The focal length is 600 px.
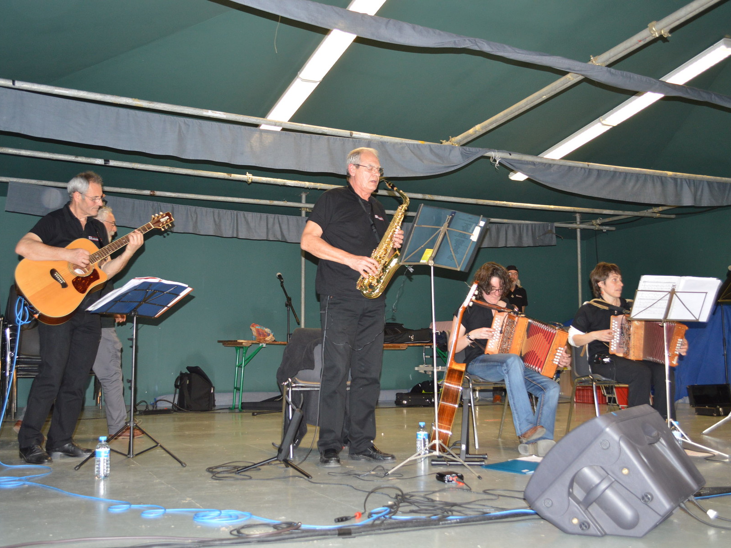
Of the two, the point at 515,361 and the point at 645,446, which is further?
the point at 515,361

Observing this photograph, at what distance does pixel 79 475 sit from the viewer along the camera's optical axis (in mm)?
3351

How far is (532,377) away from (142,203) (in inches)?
211

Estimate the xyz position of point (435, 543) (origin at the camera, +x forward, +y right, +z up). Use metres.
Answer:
(2.14, 0.25, -0.97)

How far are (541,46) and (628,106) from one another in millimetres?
1654

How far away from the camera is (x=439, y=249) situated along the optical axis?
12.3 feet

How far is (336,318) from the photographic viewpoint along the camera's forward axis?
3.79 metres

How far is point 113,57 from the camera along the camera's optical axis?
5.16 m

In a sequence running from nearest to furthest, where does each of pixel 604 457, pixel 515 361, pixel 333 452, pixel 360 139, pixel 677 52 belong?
pixel 604 457 → pixel 333 452 → pixel 515 361 → pixel 360 139 → pixel 677 52

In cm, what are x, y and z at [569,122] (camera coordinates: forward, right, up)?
(706, 241, 179)

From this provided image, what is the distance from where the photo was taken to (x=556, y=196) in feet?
28.8

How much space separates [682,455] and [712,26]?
5521mm

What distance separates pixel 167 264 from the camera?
29.3ft

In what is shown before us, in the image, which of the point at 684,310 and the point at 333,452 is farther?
the point at 684,310

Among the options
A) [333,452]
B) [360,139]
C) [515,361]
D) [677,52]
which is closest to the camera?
[333,452]

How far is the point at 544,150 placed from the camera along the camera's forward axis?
748 cm

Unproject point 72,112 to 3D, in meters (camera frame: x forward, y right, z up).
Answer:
(4.19, -2.06, 1.13)

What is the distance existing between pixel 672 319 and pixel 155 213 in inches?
237

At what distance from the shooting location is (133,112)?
4400 mm

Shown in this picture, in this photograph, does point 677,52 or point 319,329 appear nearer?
point 319,329

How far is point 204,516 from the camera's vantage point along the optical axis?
242 cm

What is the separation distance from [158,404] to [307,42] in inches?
221

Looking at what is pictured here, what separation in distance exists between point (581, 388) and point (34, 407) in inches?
311
